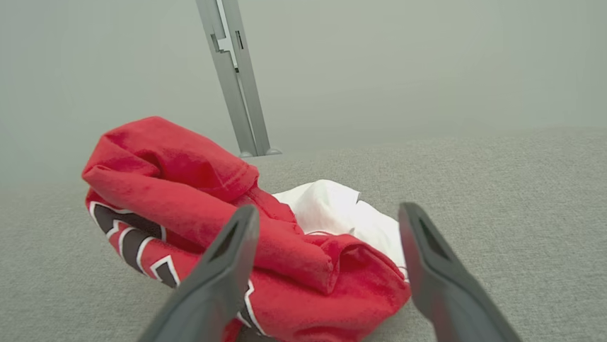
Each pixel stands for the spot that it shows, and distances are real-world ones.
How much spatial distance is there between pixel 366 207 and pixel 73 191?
0.41 m

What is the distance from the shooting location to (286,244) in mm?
185

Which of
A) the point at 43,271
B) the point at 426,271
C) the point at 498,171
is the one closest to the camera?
the point at 426,271

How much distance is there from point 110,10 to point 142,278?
63.5 centimetres

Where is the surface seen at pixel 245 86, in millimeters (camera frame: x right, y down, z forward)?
(-125, -181, 761)

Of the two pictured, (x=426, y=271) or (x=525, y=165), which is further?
(x=525, y=165)

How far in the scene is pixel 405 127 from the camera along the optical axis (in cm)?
77.6

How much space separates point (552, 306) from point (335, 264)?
14.3cm

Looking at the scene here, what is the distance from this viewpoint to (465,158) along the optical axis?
0.39m

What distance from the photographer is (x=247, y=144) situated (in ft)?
2.70

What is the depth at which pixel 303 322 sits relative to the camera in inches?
6.84

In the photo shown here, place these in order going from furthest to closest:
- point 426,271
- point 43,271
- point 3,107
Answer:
point 3,107
point 43,271
point 426,271

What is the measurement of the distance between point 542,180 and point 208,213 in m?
0.32

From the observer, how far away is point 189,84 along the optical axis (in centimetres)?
76.5

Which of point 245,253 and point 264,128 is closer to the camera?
point 245,253

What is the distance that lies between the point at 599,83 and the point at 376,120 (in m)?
0.47

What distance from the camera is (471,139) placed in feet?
1.46

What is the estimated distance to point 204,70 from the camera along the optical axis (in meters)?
0.75

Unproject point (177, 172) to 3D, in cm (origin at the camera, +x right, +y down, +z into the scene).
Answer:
(-7.6, 0.1, 21.1)

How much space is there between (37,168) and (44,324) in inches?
31.11

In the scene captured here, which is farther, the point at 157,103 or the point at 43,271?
the point at 157,103

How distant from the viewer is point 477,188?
0.33m

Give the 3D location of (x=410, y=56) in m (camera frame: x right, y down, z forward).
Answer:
(0.218, -0.232, 0.706)
